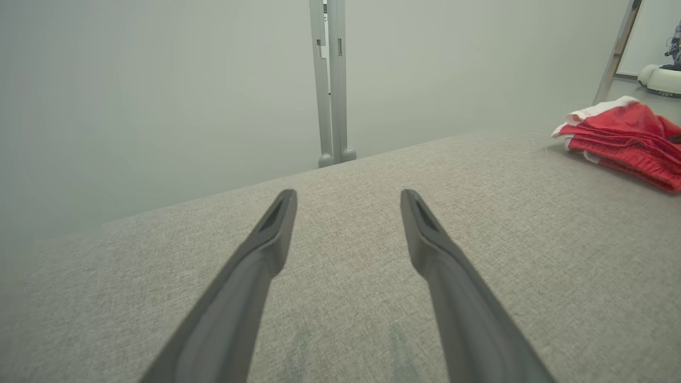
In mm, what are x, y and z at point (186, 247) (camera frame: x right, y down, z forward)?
(-120, 50, 201)

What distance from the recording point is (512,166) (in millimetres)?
308

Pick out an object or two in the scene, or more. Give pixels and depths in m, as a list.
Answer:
- metal post (338,92): 0.627 m
- garment (628,140): 0.285 m

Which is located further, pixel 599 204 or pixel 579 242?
pixel 599 204

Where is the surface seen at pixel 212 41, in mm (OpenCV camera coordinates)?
(-232, -260, 466)

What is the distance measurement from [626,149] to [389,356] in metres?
0.368

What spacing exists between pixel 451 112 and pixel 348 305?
0.801 m

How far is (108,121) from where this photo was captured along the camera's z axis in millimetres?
442

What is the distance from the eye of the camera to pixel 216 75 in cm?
49.2

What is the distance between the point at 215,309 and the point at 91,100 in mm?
557

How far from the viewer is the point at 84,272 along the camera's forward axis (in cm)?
18.1

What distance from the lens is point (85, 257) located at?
7.77 inches

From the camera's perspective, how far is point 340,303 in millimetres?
152

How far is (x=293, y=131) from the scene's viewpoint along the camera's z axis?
24.16 inches

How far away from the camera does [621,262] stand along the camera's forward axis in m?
0.171

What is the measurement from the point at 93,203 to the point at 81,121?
0.524 ft

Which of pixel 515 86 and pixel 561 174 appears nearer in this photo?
pixel 561 174

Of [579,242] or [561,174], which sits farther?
[561,174]
